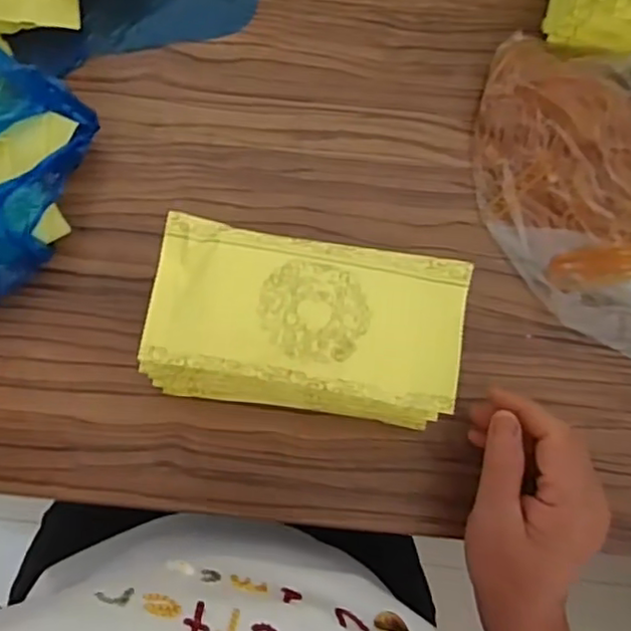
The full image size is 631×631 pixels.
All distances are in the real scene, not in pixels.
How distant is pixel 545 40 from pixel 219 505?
1.353 feet

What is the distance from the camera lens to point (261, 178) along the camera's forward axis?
46.2cm

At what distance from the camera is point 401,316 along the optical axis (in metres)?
0.36

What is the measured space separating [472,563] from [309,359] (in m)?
0.16

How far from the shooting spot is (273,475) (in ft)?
1.40

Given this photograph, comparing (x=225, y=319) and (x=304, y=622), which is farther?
(x=225, y=319)

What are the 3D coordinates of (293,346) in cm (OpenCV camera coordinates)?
(-1.5, 1.6, 35.4)

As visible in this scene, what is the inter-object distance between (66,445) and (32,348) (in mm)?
70

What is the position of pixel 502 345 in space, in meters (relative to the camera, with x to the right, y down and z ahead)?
(0.123, 0.019, 0.463)

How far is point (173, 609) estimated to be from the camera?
0.886 feet

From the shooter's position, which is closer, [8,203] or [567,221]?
[8,203]

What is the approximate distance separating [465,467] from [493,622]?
0.09 meters

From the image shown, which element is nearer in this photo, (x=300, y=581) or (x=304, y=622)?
(x=304, y=622)

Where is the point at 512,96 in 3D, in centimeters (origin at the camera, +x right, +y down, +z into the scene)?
(13.6, -15.7, 47.8)

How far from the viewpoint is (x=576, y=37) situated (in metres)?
0.48

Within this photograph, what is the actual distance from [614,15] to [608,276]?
172 millimetres

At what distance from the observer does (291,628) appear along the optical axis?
11.92 inches

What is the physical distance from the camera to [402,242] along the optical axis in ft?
1.57

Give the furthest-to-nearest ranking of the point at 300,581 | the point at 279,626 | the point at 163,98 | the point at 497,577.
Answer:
the point at 163,98
the point at 497,577
the point at 300,581
the point at 279,626

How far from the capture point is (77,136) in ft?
1.36

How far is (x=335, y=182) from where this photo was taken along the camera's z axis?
0.48 m

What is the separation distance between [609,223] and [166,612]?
1.233 ft

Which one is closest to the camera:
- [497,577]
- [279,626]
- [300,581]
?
[279,626]
